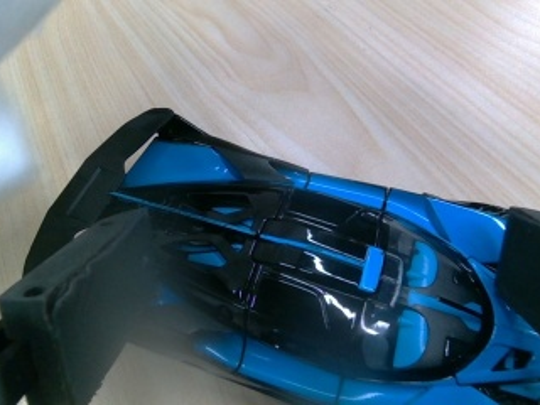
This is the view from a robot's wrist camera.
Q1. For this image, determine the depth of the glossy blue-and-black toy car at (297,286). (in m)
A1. 0.086 meters

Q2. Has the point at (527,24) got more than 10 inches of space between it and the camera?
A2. no

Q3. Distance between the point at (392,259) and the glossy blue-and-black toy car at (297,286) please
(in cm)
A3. 2.5 centimeters

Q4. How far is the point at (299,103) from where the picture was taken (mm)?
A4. 164 millimeters

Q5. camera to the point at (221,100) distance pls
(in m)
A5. 0.171 meters

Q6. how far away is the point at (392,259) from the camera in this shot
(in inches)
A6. 3.5 inches

